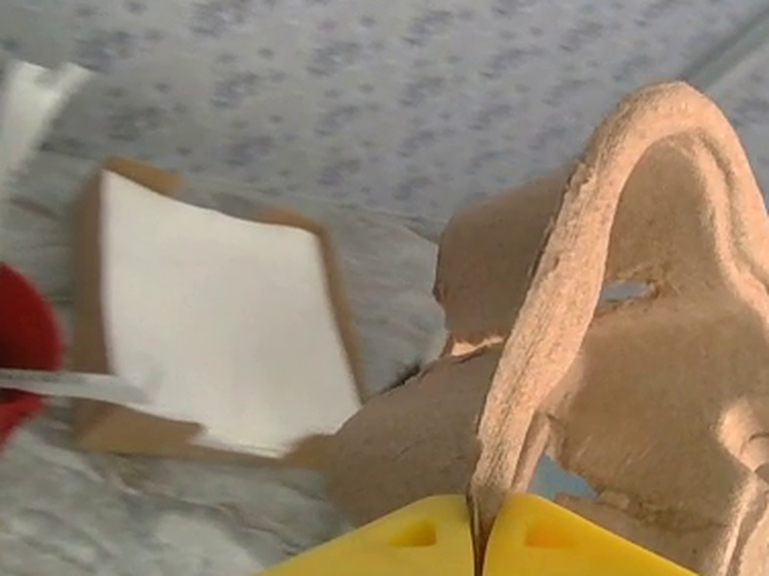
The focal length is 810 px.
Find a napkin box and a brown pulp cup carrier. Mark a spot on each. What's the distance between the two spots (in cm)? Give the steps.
Napkin box: pixel (219, 333), depth ≈ 58.4 cm
Brown pulp cup carrier: pixel (669, 344), depth ≈ 15.6 cm
Gap across the image ≈ 22.3 cm
Depth gap = 58.4 − 15.6 = 42.8 cm
Total distance = √(gap across the image² + depth gap²) = √(22.3² + 42.8²) = 48.3 cm
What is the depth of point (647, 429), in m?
0.16
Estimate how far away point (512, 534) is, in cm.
7.9
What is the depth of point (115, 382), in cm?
36.8
